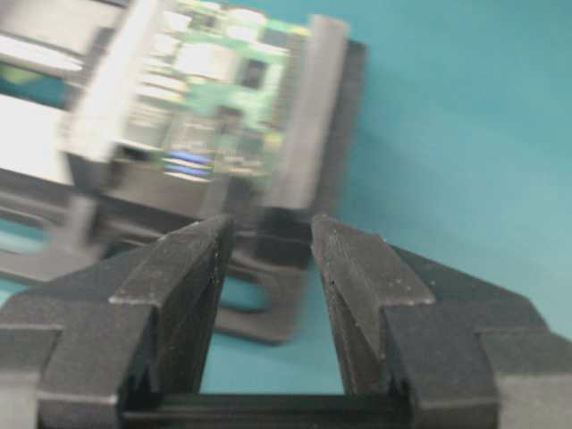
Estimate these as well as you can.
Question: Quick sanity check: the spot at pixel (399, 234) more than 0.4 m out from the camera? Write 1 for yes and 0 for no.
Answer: 0

